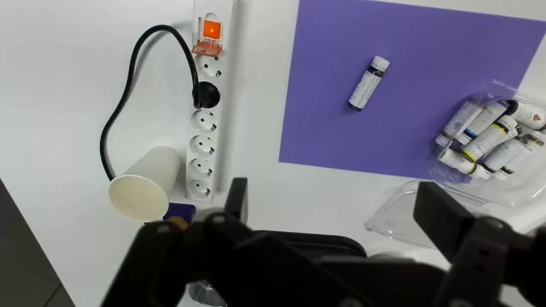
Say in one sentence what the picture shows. The picture shows a tabletop seen from above a black gripper, with a power strip, a tipped-over cup, a purple sheet and some small bottles.
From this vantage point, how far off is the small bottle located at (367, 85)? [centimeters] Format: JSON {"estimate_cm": 43.7}
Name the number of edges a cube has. 12 edges
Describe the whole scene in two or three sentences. A white table holds a white power strip with a black cord plugged in, a pale cup lying on its side, and a purple sheet with a small bottle on it. On the right, a clear plastic container holds several more small bottles. Black gripper parts reach in from the bottom of the view.
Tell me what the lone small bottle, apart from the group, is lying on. The lone small bottle is lying on the purple sheet.
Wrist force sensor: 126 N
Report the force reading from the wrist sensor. 126 N
